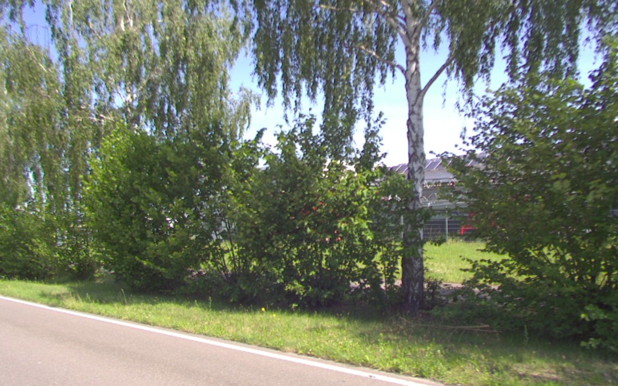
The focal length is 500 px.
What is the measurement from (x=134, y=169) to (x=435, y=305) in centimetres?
855

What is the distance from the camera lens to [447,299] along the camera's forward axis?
8933 millimetres

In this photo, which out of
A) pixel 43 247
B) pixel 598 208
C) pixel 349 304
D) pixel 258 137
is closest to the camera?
pixel 598 208

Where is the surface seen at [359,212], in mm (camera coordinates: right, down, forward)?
(877, 324, 8702)

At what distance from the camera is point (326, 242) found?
30.0 feet

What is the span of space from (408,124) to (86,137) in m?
10.5

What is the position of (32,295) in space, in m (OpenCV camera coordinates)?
(-7.01, 2.54, 12.58)

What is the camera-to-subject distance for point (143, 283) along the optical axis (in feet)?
40.6

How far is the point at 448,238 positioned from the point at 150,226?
284 inches

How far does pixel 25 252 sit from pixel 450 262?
15431 mm

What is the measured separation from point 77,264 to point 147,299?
259 inches

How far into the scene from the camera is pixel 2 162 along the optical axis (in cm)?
2050

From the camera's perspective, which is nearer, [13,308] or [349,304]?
[349,304]

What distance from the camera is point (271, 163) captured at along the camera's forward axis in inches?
430

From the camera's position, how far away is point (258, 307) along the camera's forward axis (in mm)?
10467

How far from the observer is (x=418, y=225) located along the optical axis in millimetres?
8197

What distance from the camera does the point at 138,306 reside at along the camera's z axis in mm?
10033

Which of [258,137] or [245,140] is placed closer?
[258,137]

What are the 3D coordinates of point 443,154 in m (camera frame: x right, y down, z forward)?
(2.09, -0.57, 7.79)

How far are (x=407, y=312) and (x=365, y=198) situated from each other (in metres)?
2.14

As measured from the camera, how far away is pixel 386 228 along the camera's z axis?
9182mm

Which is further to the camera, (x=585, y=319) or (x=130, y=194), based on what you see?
(x=130, y=194)

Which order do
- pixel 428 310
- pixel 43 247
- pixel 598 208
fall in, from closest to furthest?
pixel 598 208 < pixel 428 310 < pixel 43 247
